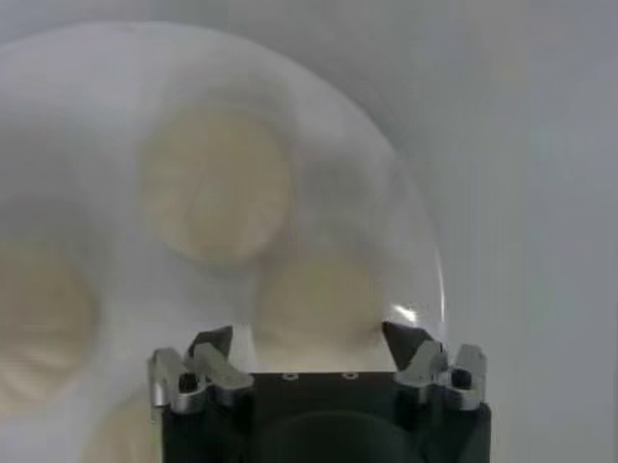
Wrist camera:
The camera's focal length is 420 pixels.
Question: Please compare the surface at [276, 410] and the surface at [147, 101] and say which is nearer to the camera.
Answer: The surface at [276, 410]

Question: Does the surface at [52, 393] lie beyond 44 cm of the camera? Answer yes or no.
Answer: No

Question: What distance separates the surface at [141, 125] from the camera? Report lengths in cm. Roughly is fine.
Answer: About 21 cm

